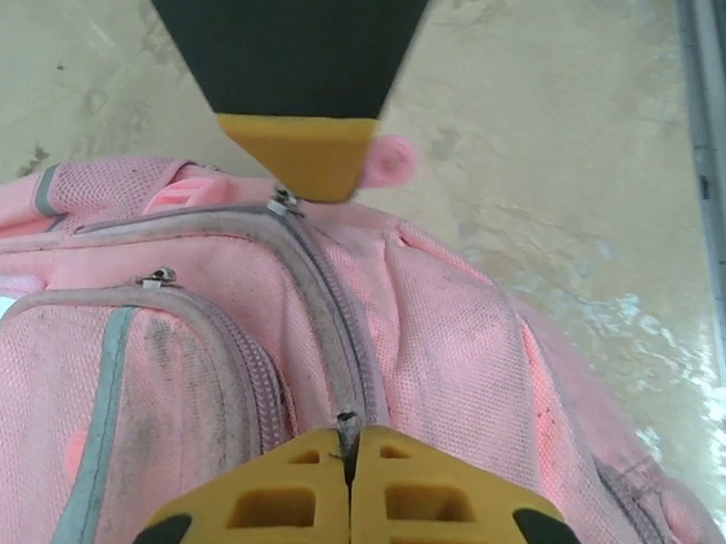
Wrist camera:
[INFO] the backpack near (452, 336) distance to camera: 144 mm
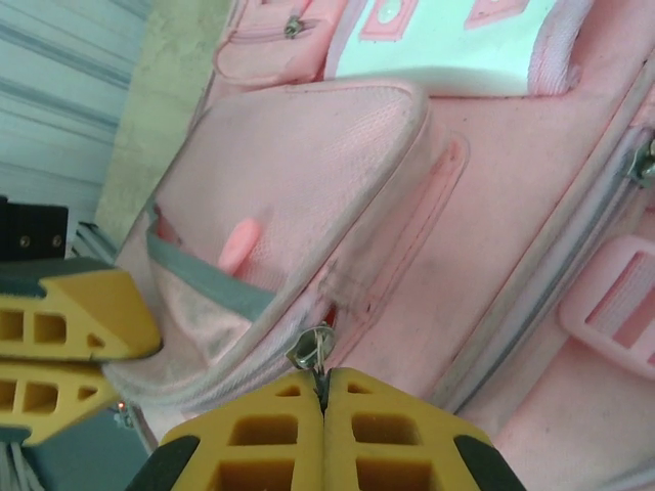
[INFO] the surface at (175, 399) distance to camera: 122 mm
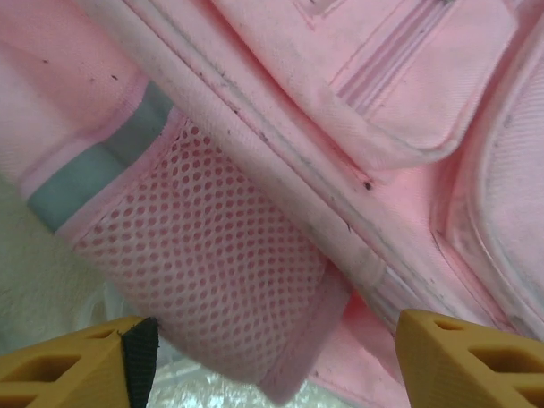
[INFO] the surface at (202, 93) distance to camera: 87 mm
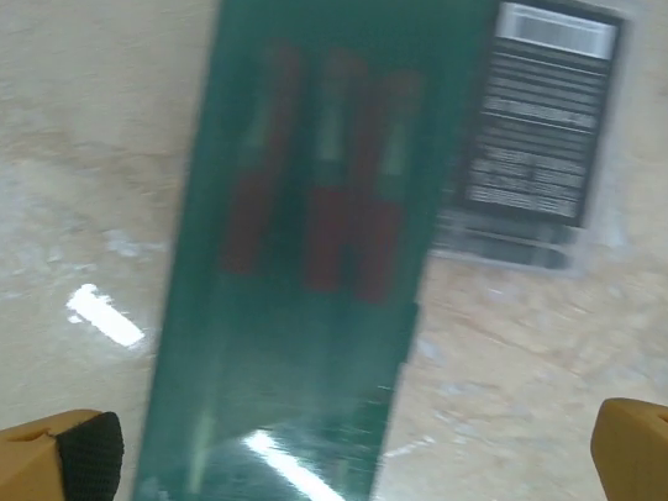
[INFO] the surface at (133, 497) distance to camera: 136 mm
